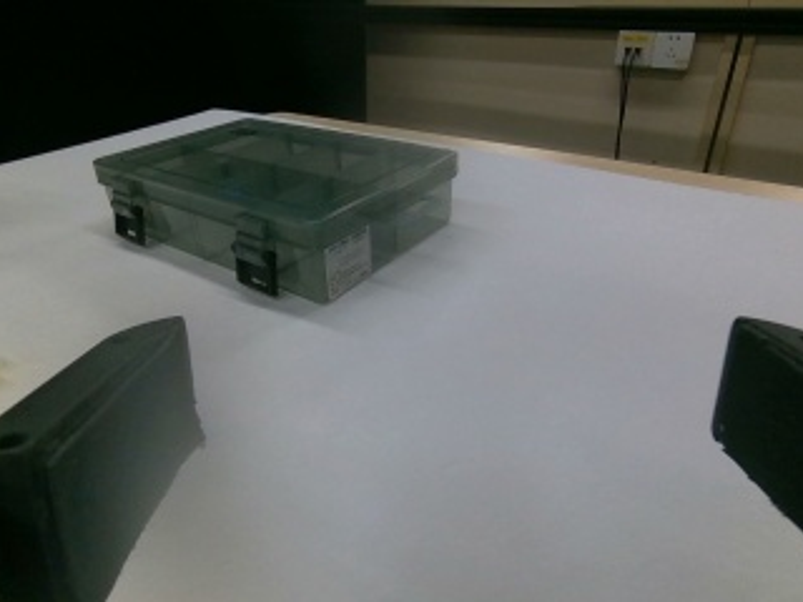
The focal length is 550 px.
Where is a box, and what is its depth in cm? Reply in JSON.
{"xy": [299, 204], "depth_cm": 26.7}
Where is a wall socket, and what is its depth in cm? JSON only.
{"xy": [661, 46], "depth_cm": 129.8}
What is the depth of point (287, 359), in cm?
23.9
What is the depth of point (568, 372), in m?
0.23
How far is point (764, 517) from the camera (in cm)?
16.4
